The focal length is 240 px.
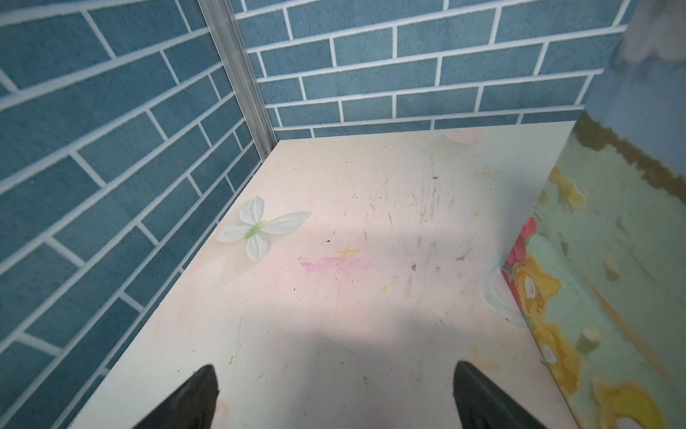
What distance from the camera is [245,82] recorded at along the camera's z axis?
40.2cm

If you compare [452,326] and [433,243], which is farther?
[433,243]

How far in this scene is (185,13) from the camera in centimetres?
32.1

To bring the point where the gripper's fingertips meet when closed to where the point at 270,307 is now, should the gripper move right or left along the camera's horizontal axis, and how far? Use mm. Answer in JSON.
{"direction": "left", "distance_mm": 58}

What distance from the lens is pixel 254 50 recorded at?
39.5 cm

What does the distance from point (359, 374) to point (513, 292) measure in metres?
0.131

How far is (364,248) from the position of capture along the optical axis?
0.248 m

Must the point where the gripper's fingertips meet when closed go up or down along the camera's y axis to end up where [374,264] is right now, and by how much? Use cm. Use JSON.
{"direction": "up", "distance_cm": 2.3}

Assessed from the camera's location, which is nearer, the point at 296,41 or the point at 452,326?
the point at 452,326

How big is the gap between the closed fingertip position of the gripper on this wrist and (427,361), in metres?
0.104

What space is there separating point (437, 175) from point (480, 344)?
0.637 ft

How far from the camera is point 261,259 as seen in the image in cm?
26.9

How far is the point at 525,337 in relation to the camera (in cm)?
16.6

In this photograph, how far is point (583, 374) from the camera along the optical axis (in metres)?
0.125

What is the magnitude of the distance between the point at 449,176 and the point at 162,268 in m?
0.384

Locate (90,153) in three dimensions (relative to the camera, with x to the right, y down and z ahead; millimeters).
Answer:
(-238, -75, 235)

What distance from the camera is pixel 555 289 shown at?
142 millimetres

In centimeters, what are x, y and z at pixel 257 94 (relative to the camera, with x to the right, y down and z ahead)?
(-13.9, -23.3, 43.2)

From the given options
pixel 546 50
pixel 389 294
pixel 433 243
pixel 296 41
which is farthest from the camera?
pixel 296 41

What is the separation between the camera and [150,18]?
0.281m

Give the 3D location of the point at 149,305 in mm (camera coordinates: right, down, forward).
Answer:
(-234, 83, 305)

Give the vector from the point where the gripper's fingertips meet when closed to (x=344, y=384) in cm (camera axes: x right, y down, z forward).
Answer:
(0.9, 4.7, 7.5)

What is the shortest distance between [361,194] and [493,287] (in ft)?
0.563

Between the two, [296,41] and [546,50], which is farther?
[296,41]

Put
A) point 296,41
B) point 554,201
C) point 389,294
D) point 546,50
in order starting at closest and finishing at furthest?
1. point 554,201
2. point 389,294
3. point 546,50
4. point 296,41

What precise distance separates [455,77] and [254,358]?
1.363 feet

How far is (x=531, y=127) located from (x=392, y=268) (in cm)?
28.9
